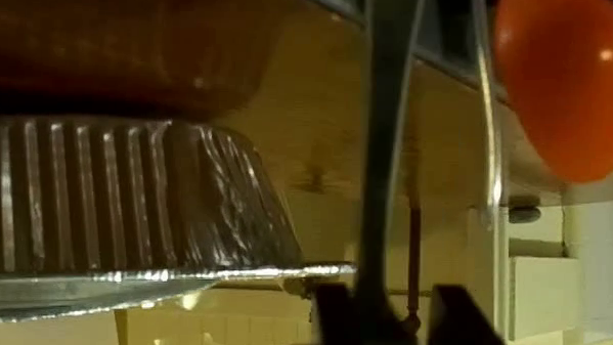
How far from the camera would you say the surface at <469, 97> is?
294 mm.
Depth order question: does the surface at <324, 99> come after the surface at <584, 56> going away from the camera?
Yes.
Estimate the camera's range to the surface at <222, 123>.
328 mm.
In terms of depth, which comes first from the camera: the surface at <74, 341> or the surface at <598, 344>?
The surface at <598, 344>.
depth of the surface at <155, 120>
294 mm.
How much is the distance from the surface at <74, 341> to the surface at <155, 120>?
2318 mm.
